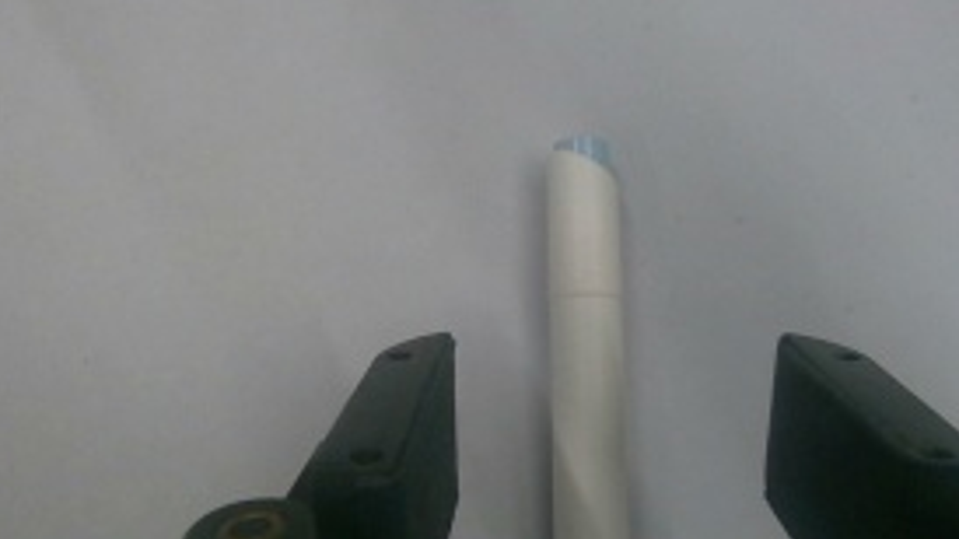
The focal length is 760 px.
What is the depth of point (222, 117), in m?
0.131
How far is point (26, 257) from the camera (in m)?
0.124
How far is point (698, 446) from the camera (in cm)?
13.9
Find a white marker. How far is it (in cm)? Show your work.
Position in the image: (589, 481)
Edge pixels: (555, 452), (625, 451)
Apparent size = sqrt((625 - 555)**2 + (452 - 451)**2) = 70 px
Real size ~ 1.2 cm
Distance = focal length * real size / apparent size = 760 * 1.2 / 70 = 13.0 cm
